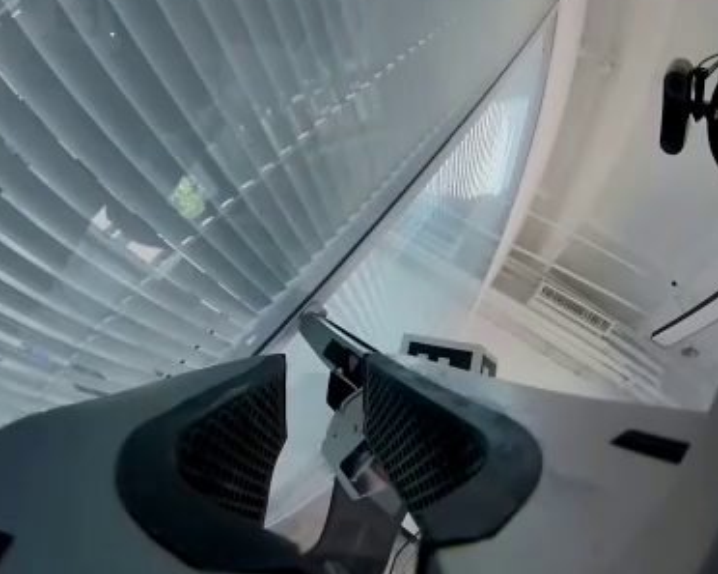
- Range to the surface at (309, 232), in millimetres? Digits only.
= 283
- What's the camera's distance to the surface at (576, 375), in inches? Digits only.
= 124.4
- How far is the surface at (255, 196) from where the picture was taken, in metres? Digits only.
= 0.208
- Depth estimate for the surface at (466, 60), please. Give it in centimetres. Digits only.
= 32.6
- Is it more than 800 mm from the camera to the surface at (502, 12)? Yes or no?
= no
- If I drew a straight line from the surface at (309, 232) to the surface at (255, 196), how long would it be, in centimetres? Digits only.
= 8.3
